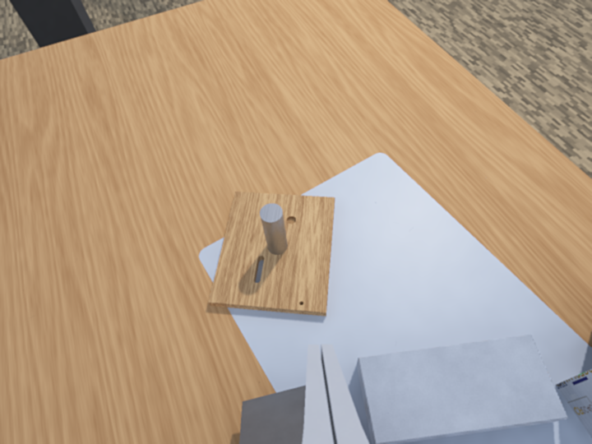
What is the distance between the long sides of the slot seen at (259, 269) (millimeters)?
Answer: 7 mm
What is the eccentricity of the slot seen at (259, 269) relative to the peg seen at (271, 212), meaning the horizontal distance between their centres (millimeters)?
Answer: 35 mm
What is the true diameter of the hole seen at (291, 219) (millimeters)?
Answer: 11 mm
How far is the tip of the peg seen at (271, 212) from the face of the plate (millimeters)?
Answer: 68 mm
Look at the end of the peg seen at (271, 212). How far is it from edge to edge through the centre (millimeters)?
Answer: 23 mm
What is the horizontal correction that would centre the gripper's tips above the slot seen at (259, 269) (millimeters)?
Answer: 176 mm
